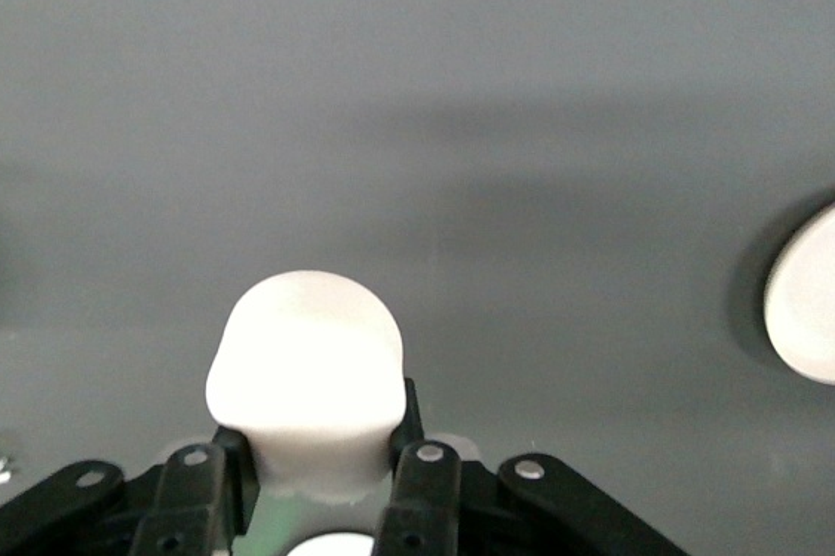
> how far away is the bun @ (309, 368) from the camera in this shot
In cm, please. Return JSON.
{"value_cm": 13.5}
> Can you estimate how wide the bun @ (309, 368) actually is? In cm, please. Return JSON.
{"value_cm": 4.9}
